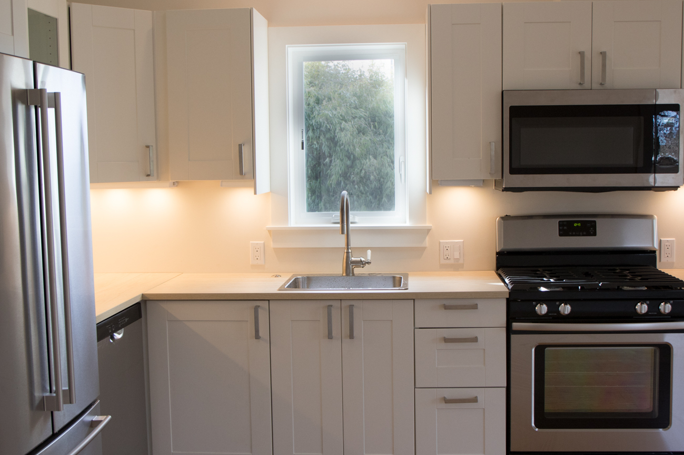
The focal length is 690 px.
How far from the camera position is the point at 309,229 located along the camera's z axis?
11.2 feet

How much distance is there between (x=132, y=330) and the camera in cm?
284

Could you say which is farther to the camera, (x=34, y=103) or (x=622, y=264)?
(x=622, y=264)

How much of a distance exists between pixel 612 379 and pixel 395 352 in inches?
35.2

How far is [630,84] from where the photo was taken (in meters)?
3.05

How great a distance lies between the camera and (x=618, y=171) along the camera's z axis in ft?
9.94

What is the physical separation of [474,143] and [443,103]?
0.23 meters

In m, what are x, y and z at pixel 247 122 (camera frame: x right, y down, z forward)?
(-0.42, -0.47, 3.10)

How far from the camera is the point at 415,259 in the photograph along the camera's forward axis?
11.3 feet

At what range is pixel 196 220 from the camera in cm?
348

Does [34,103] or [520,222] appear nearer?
[34,103]

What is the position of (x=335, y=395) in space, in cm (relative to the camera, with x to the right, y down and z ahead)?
(-3, 71, 292)

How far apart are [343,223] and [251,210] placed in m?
0.51

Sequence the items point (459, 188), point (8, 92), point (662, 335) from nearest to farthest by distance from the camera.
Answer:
1. point (8, 92)
2. point (662, 335)
3. point (459, 188)

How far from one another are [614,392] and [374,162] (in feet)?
5.04

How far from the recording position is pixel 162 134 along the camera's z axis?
124 inches

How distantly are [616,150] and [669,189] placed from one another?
11.7 inches

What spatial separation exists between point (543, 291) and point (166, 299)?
157cm

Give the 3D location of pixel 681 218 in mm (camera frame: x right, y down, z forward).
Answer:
(1641, -45, 3364)

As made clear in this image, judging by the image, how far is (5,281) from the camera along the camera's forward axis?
1.70 meters

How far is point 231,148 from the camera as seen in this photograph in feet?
10.2

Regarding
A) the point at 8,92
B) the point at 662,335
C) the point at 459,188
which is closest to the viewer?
the point at 8,92
